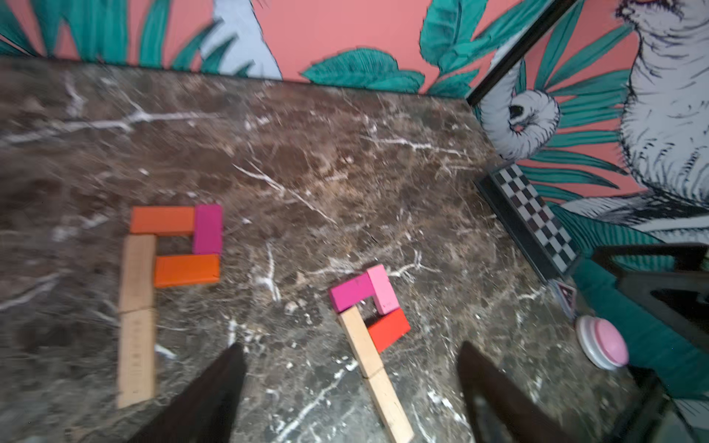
* **TCP delta to the tan block at (367, 357):** 0.024 meters to the right, 0.199 meters down and 0.138 meters forward
* **the red block at (390, 328) lateral offset:** 0.056 meters to the right
* **lateral correction for the magenta block at (355, 289):** 0.010 meters to the right
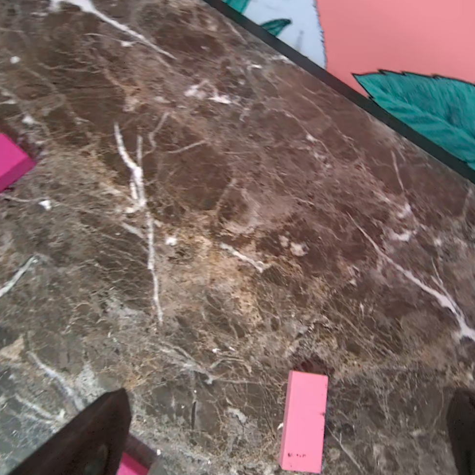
* **TCP delta to the magenta block at (132, 473):** 0.100 meters to the left, 0.142 meters down and 0.057 meters forward
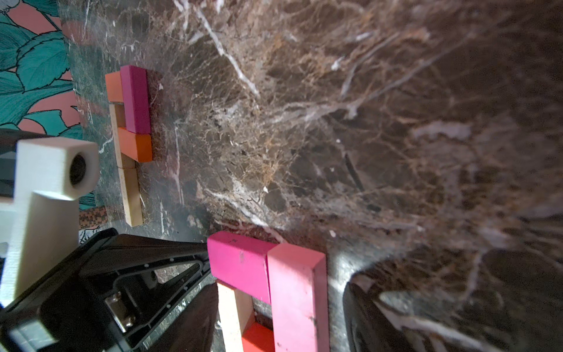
* **TCP delta to the dark pink block at (133, 75):** 0.143 meters to the left, 0.088 meters up and 0.151 meters forward
